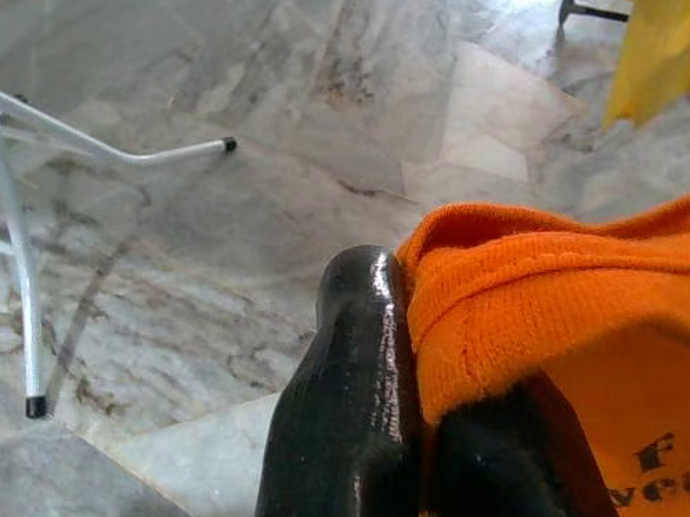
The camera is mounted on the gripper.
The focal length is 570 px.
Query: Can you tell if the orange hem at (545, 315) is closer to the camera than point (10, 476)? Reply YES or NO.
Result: YES
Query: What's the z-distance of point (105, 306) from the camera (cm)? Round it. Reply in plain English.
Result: The camera is separated from point (105, 306) by 93 cm.
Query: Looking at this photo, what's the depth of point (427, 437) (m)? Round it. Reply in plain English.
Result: Relative to the camera, point (427, 437) sits at a depth of 0.06 m.
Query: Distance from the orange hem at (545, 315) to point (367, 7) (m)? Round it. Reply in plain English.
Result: Measured in 3D, the distance from point (367, 7) to the orange hem at (545, 315) is 1.43 m.
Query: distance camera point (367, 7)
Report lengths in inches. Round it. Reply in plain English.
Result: The distance between the lens and point (367, 7) is 53 in.
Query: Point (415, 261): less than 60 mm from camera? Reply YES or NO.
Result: NO
